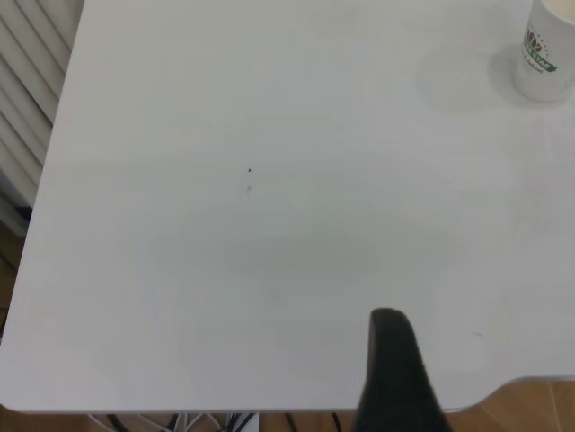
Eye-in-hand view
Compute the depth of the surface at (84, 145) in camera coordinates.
585 mm
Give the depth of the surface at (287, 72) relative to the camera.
614 mm
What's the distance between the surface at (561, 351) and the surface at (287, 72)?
532 mm
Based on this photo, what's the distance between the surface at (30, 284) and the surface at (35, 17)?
438 mm
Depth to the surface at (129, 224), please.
538 mm
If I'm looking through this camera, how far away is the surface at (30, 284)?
515 mm
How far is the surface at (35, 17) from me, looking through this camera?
766 mm
